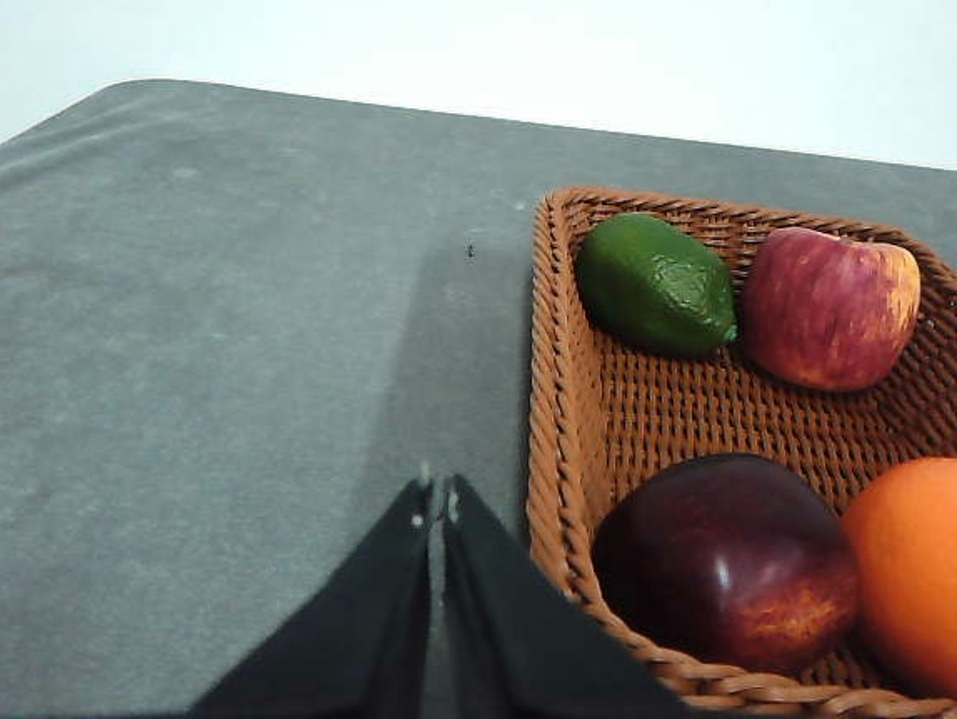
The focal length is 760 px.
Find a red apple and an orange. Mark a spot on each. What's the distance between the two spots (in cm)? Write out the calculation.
Red apple: pixel (831, 304), depth ≈ 31.7 cm
Orange: pixel (911, 568), depth ≈ 20.4 cm
Offset across the image ≈ 8.1 cm
Depth offset = 31.7 - 20.4 = 11.3 cm
Total distance = √(offset across the image² + depth offset²) = √(8.1² + 11.3²) = 13.9 cm
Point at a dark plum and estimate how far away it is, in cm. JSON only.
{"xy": [729, 561], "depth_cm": 19.2}
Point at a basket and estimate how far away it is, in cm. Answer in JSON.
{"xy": [567, 402], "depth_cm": 24.1}
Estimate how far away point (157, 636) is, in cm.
23.2
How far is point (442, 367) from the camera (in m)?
0.365
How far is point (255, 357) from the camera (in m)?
0.359
